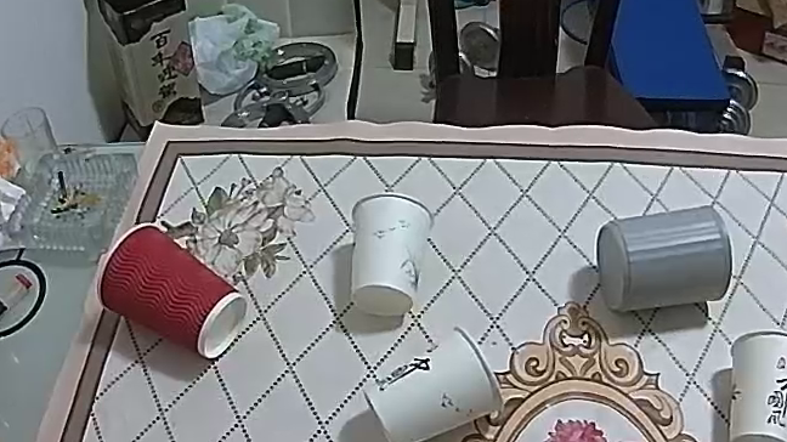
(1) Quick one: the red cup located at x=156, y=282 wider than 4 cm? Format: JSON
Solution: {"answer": true}
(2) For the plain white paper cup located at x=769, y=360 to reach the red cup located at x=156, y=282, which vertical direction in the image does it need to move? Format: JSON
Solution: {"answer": "up"}
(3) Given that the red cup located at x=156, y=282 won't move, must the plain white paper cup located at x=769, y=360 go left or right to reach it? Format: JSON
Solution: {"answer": "left"}
